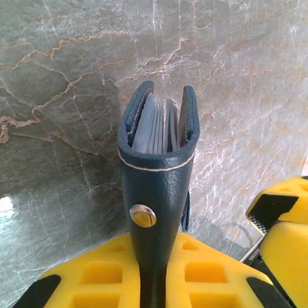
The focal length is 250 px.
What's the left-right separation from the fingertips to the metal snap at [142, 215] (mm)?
left 2 millimeters
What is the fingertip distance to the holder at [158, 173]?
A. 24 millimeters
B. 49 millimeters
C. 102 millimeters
B. 49 millimeters
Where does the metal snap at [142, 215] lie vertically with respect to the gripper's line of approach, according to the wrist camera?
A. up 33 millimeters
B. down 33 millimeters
A. up 33 millimeters
